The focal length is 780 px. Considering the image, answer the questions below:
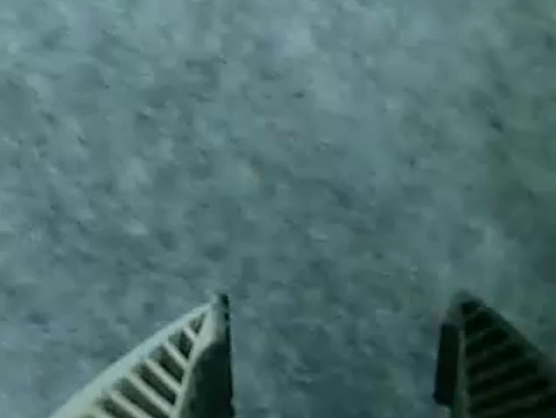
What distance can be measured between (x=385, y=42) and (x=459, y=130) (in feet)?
0.086

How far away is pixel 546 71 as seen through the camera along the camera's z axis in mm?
180

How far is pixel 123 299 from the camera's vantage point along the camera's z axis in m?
0.166

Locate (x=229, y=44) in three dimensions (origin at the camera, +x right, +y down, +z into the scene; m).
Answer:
(-0.010, -0.036, 0.171)

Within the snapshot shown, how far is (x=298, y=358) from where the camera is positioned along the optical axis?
6.67 inches

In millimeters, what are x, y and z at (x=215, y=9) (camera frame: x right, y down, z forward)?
(-13, -43, 171)

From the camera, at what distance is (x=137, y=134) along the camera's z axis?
0.552 ft

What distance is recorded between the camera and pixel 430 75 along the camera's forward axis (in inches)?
6.94

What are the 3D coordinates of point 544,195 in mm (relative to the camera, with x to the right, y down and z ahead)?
(62, -3, 178)

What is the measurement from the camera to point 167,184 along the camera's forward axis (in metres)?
0.168

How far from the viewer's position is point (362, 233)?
172 mm

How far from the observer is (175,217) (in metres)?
0.168

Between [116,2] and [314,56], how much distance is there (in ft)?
0.142

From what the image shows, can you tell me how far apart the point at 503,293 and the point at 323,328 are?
0.042 metres

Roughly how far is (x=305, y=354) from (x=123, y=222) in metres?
0.048

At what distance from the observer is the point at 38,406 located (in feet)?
0.537

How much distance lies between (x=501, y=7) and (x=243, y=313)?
91 millimetres

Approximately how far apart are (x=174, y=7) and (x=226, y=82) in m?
0.019
